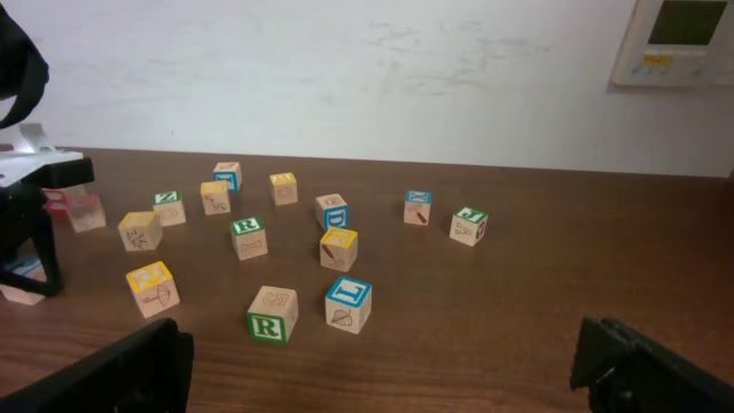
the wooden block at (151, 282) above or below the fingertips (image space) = above
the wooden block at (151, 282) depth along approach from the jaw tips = 18.3 cm
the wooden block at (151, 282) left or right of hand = left
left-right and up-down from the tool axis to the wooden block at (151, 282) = 17.9 cm to the left; 11.7 cm down
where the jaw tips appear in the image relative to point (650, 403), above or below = above
